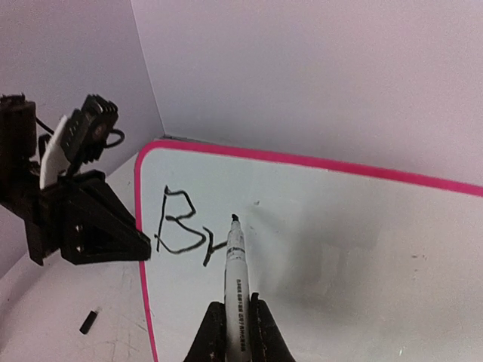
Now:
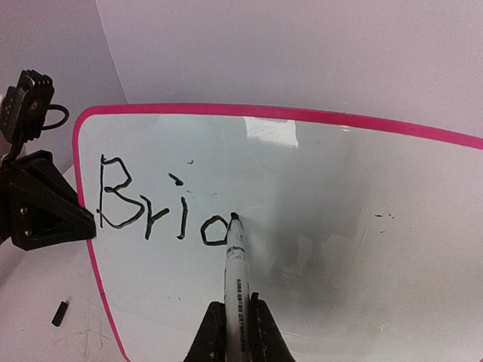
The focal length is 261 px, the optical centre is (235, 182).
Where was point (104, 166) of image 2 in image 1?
[167, 196]
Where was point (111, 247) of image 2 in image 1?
[164, 269]
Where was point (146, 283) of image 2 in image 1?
[195, 304]
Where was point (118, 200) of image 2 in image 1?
[178, 229]
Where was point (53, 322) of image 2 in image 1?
[80, 329]
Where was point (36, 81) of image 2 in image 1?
[103, 107]
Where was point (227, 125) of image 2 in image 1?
[292, 175]
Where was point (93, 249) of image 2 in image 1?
[145, 270]
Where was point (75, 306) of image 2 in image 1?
[105, 316]
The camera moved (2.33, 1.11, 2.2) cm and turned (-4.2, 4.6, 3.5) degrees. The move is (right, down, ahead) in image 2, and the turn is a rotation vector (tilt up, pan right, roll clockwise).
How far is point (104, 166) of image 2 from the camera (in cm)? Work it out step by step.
In image 1: (167, 196)
Lens distortion: too large to triangulate
Depth ≈ 15.4 cm
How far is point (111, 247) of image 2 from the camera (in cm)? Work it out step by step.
In image 1: (164, 269)
Lens distortion: too large to triangulate
Depth ≈ 17.4 cm
